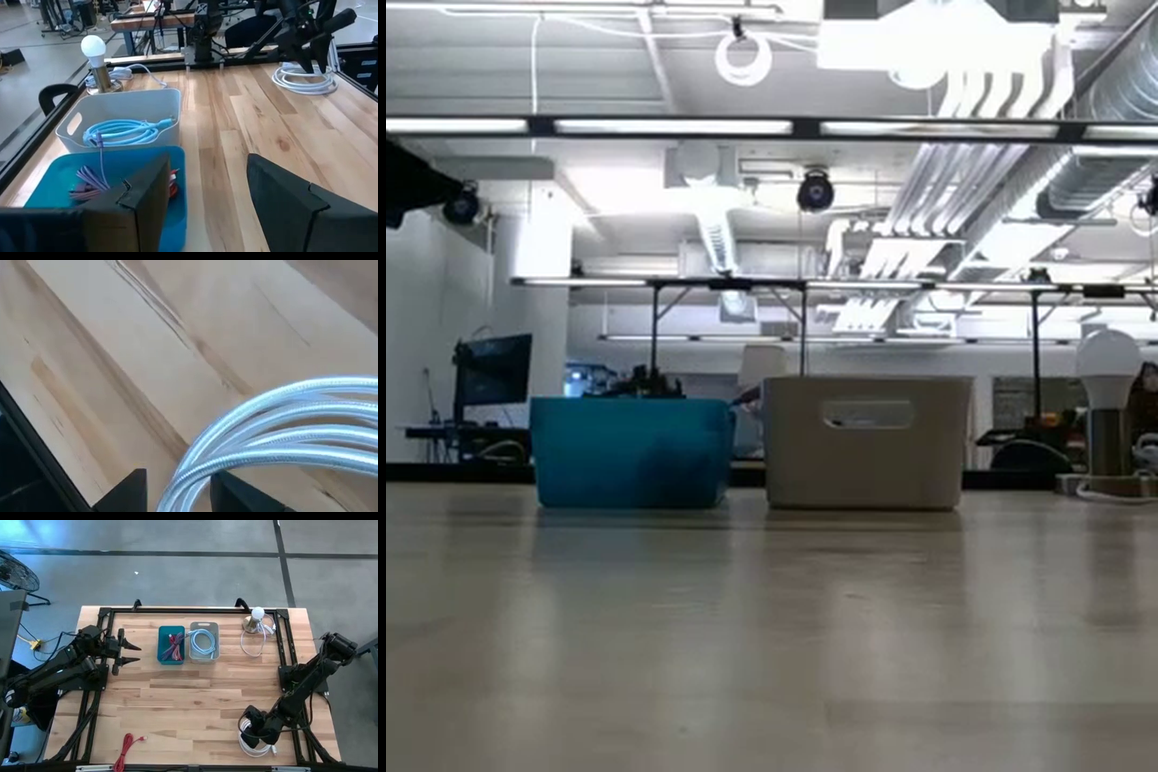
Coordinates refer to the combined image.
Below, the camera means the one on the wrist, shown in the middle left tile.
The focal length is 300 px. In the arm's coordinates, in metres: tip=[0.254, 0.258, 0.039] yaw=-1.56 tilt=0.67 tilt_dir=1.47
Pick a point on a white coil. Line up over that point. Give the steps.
White coil: pixel (298, 446)
Spot straight below the gripper: (216, 458)
Offset right in the image ≈ 0.029 m
Offset up in the image ≈ 0.011 m
Image right, in the arm's axes = (cos(yaw), sin(yaw)) = (cos(-1.56), sin(-1.56)) = (0.011, -1.000)
Image up, in the arm's axes = (-sin(yaw), cos(yaw)) = (1.000, 0.011)
Move = offset right · image right + offset up · image up = 0.029 · (0.011, -1.000) + 0.011 · (1.000, 0.011) = (0.011, -0.029) m
Goal = tip + move = (0.254, 0.258) + (0.011, -0.029) = (0.265, 0.229) m
Length of the move = √(0.011² + (-0.029)²) = 0.031 m
Lined up before moving (within 0.02 m)? 0.031 ≥ 0.02, so no
